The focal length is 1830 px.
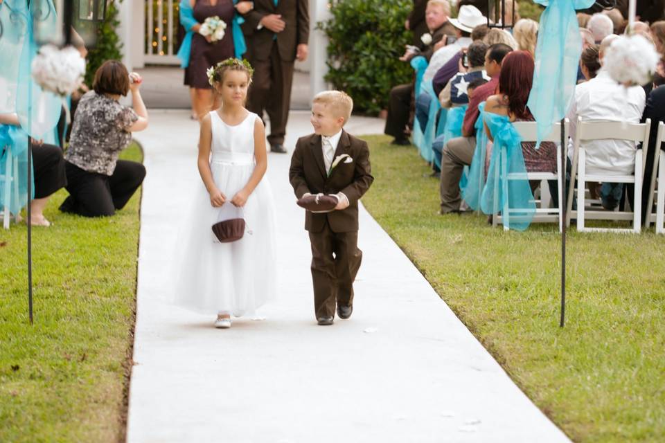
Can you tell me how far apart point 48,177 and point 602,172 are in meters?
4.50

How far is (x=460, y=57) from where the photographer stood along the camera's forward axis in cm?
1869

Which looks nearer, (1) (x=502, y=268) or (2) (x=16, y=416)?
(2) (x=16, y=416)

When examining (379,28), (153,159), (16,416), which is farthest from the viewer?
(379,28)

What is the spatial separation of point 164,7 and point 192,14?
17.2m

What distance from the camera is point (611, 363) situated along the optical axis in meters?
8.74

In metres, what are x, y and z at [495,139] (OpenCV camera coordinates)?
(1.32, -0.66, 14.77)

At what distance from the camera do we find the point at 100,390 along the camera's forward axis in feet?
26.5

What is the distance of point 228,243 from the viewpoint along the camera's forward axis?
1013 cm

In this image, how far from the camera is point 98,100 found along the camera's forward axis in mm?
15229

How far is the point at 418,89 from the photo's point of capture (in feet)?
73.9

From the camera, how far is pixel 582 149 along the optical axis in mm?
14759

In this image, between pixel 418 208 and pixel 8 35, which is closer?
pixel 8 35

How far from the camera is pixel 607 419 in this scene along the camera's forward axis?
295 inches

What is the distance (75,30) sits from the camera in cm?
885

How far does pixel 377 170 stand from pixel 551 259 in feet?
25.6

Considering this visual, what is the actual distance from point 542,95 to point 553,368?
1.71 meters

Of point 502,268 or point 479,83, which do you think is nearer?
point 502,268

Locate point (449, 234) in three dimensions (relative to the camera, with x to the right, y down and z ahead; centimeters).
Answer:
(92, 11, 1439)

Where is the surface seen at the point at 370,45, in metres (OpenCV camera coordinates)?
(0.58, -2.66, 27.59)

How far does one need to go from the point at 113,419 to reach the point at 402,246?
6.65 metres

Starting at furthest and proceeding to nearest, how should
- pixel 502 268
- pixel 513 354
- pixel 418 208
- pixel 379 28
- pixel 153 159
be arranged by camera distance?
pixel 379 28
pixel 153 159
pixel 418 208
pixel 502 268
pixel 513 354

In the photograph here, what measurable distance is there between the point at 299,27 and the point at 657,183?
778 cm
